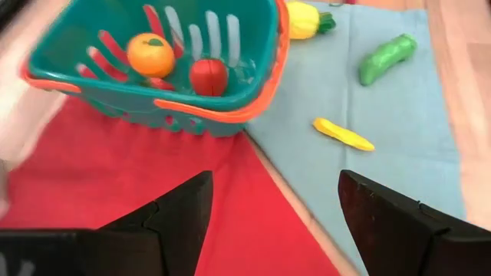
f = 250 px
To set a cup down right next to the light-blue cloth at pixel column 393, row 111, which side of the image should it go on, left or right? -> right
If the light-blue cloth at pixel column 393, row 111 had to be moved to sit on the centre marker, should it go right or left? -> left
